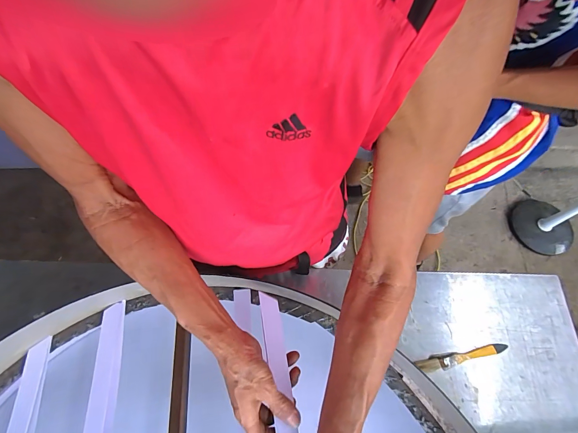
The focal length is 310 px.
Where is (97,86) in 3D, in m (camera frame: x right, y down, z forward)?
(-0.126, -0.086, 0.205)

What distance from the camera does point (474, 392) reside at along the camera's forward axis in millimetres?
539

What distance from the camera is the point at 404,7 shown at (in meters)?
0.17

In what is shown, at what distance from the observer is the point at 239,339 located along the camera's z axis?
1.285 feet

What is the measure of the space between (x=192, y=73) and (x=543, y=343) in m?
0.72

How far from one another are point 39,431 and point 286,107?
2.025ft

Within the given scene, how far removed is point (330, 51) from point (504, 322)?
63.0cm

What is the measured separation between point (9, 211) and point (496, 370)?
1976mm

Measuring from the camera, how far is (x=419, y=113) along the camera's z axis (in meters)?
0.21

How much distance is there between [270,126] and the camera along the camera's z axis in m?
0.23

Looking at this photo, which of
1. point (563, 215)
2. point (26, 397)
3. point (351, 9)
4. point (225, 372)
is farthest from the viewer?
point (563, 215)

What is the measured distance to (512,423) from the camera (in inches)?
20.80

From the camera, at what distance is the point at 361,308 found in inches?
14.29

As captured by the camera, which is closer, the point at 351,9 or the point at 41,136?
the point at 351,9

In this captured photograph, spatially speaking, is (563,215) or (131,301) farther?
(563,215)

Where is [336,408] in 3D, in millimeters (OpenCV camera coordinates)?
(53, 214, 347)

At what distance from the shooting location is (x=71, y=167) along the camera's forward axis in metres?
0.31

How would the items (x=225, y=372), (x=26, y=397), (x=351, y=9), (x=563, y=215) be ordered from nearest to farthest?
1. (x=351, y=9)
2. (x=225, y=372)
3. (x=26, y=397)
4. (x=563, y=215)

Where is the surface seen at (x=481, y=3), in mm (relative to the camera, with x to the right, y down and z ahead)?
(108, -119, 175)

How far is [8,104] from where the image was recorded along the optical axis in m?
0.25

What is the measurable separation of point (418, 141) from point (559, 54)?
364 mm

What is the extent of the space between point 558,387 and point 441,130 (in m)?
0.60

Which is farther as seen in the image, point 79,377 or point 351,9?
point 79,377
